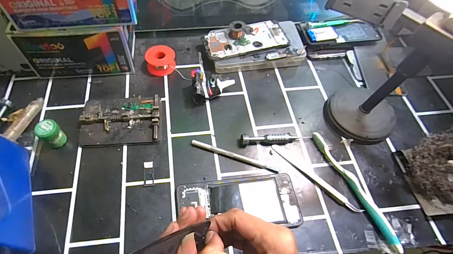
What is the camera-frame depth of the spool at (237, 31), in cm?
44.8
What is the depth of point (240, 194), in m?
0.33
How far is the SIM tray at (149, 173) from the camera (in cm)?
35.4
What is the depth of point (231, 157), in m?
0.36
